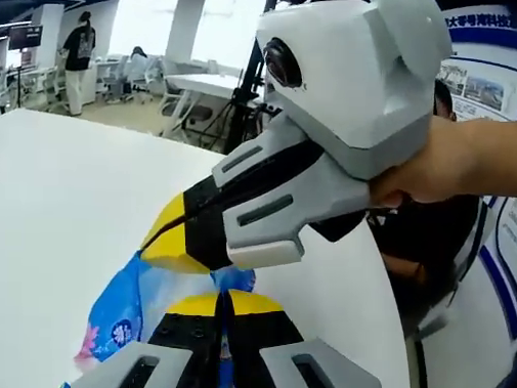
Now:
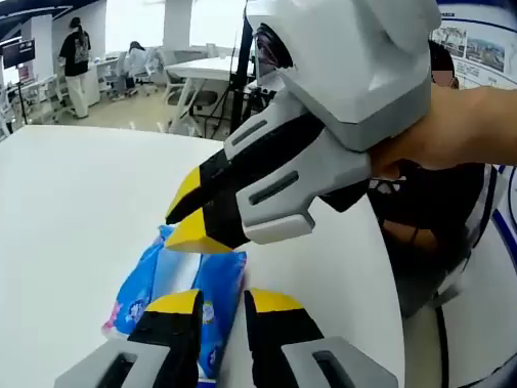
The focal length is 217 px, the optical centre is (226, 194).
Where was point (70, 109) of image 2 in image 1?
[64, 104]
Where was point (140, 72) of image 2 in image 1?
[139, 78]
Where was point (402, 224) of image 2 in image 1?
[393, 257]
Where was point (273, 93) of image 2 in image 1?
[278, 112]
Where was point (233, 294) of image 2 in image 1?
hidden
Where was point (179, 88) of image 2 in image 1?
[175, 99]
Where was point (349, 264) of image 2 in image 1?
[352, 292]
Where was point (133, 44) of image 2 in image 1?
[136, 49]
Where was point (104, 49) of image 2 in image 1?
[107, 50]
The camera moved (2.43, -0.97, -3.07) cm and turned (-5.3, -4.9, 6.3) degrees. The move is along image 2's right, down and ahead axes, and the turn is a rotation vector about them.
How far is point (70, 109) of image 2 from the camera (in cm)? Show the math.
In image 1: (64, 104)
Lens distortion: too large to triangulate
Depth by eye ≈ 262.6 cm
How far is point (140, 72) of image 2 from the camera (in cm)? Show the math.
In image 1: (139, 78)
Lens distortion: too large to triangulate
Depth by eye ≈ 348.7 cm
